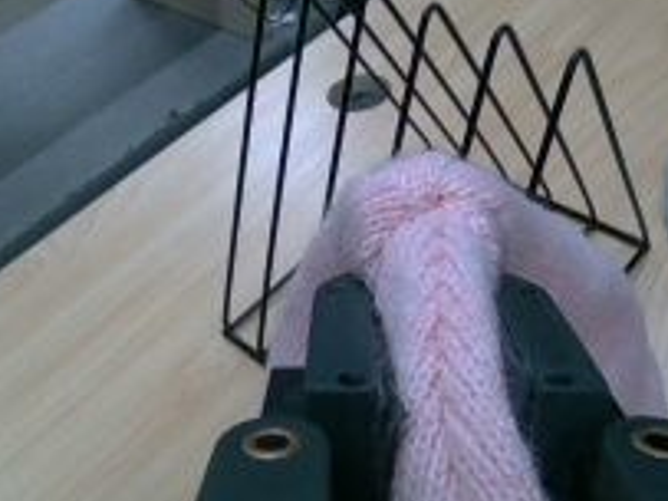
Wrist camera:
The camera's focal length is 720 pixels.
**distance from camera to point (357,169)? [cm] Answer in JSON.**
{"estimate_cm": 49.3}

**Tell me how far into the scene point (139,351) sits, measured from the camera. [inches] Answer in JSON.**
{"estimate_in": 16.4}

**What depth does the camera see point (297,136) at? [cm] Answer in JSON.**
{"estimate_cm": 52.9}

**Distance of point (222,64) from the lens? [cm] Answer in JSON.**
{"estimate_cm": 173.8}

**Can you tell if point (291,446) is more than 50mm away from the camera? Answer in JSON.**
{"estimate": true}

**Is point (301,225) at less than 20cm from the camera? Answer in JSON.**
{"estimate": false}

